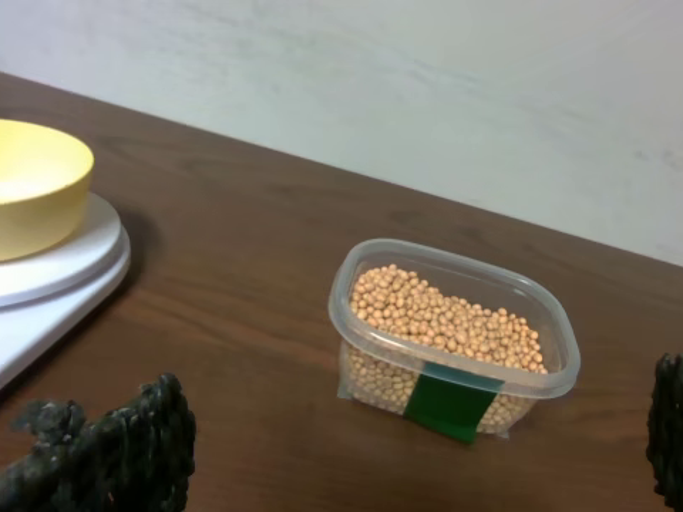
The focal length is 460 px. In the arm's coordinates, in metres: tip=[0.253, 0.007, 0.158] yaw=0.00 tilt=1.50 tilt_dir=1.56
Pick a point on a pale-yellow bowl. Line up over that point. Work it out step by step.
Pale-yellow bowl: pixel (10, 179)
Going straight down, the gripper lands: below the image
Gap right in the image ≈ -0.260 m
Gap up in the image ≈ 0.231 m
Image right, in the arm's axes = (cos(yaw), sin(yaw)) = (cos(0.00), sin(0.00)) = (1.000, 0.000)
Image up, in the arm's axes = (-sin(yaw), cos(yaw)) = (0.000, 1.000)
Move = gap right · image right + gap up · image up = -0.260 · (1.000, 0.000) + 0.231 · (0.000, 1.000) = (-0.260, 0.231) m
Target = tip + move = (0.253, 0.007) + (-0.260, 0.231) = (-0.007, 0.238) m
Length of the move = √((-0.260)² + 0.231²) = 0.348 m
Lined up to begin with (within 0.02 m)? 0.348 ≥ 0.02, so no
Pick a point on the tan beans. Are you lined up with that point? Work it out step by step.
Tan beans: pixel (443, 316)
Going straight down, the gripper lands: below the image
Gap right in the image ≈ 0.049 m
Gap up in the image ≈ 0.189 m
Image right, in the arm's axes = (cos(yaw), sin(yaw)) = (cos(0.00), sin(0.00)) = (1.000, 0.000)
Image up, in the arm's axes = (-sin(yaw), cos(yaw)) = (0.000, 1.000)
Move = gap right · image right + gap up · image up = 0.049 · (1.000, 0.000) + 0.189 · (0.000, 1.000) = (0.049, 0.189) m
Target = tip + move = (0.253, 0.007) + (0.049, 0.189) = (0.302, 0.196) m
Length of the move = √(0.049² + 0.189²) = 0.195 m
Lined up (within 0.02 m)? 0.195 ≥ 0.02, so no
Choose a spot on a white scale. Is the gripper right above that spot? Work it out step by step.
White scale: pixel (17, 307)
Going straight down, the gripper lands: below the image
Gap right in the image ≈ -0.198 m
Gap up in the image ≈ 0.145 m
Image right, in the arm's axes = (cos(yaw), sin(yaw)) = (cos(0.00), sin(0.00)) = (1.000, 0.000)
Image up, in the arm's axes = (-sin(yaw), cos(yaw)) = (0.000, 1.000)
Move = gap right · image right + gap up · image up = -0.198 · (1.000, 0.000) + 0.145 · (0.000, 1.000) = (-0.198, 0.145) m
Target = tip + move = (0.253, 0.007) + (-0.198, 0.145) = (0.055, 0.152) m
Length of the move = √((-0.198)² + 0.145²) = 0.245 m
Lined up (within 0.02 m)? 0.245 ≥ 0.02, so no
